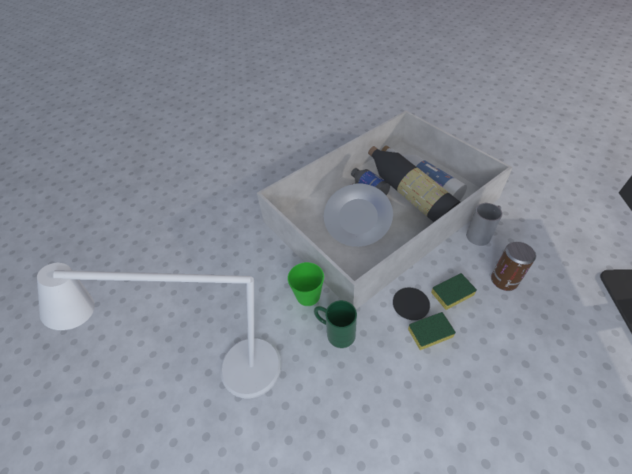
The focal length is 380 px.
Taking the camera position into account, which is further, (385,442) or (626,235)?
(626,235)

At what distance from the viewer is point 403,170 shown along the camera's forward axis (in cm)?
106.8

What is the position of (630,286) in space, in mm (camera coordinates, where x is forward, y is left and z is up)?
(922, -767, -121)

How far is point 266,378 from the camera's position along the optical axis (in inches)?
32.17

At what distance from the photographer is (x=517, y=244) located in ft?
2.90

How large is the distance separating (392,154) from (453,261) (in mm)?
350

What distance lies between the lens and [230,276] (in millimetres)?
581

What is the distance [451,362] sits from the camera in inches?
32.90

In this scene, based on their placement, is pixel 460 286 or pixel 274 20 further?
pixel 274 20

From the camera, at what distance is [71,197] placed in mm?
1257

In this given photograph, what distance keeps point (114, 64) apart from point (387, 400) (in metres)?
2.00

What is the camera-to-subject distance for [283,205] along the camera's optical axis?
1.14 metres

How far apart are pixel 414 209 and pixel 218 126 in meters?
0.84

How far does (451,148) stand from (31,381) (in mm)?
1278

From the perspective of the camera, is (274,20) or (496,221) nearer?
(496,221)

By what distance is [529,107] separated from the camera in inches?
57.22

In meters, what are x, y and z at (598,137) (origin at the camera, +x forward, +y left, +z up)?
(1.311, -0.982, 0.345)
